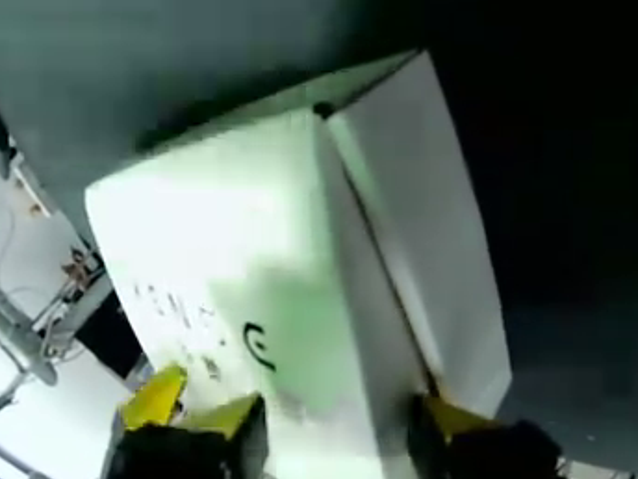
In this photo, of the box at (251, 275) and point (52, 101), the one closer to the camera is the box at (251, 275).
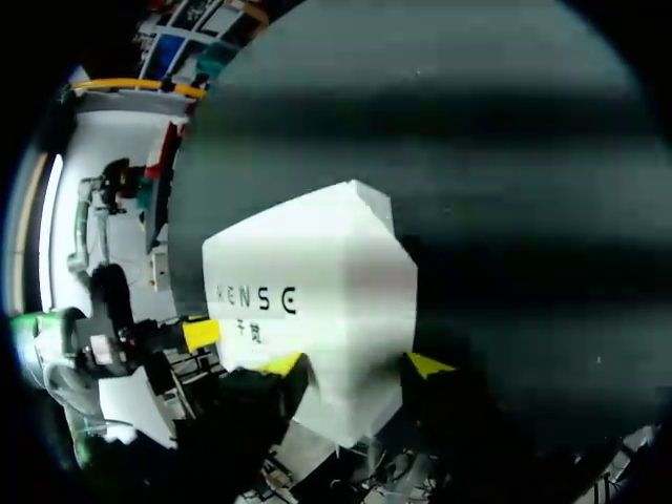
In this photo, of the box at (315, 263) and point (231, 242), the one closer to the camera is the box at (315, 263).
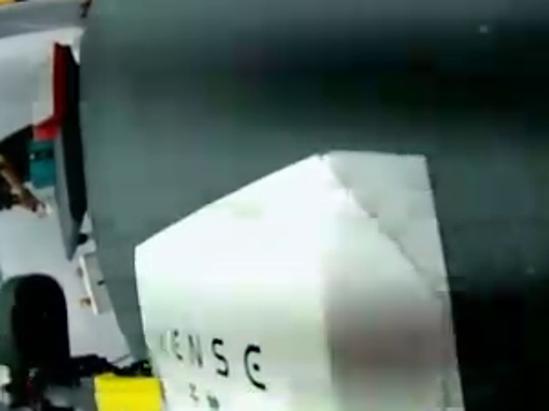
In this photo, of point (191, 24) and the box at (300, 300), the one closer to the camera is the box at (300, 300).
